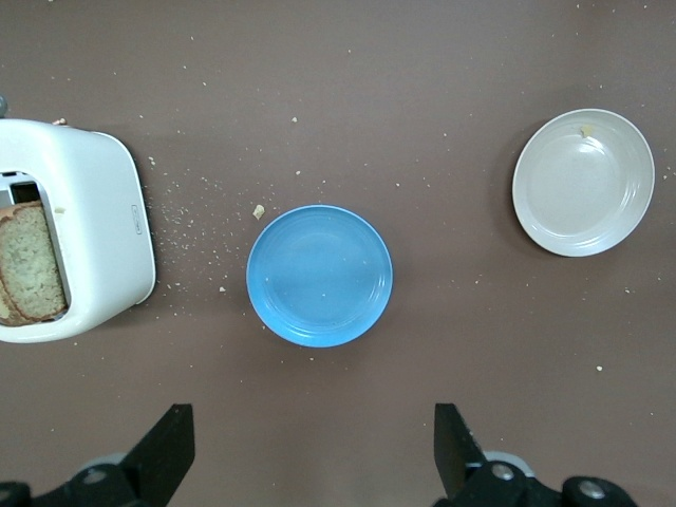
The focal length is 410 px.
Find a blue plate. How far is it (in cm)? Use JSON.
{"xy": [320, 264], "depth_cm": 57.2}
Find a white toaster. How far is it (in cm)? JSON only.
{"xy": [80, 171], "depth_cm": 41.3}
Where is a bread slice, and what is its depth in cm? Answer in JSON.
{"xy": [32, 293], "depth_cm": 40.6}
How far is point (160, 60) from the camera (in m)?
0.523
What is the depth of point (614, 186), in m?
0.567
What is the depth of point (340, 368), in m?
0.608
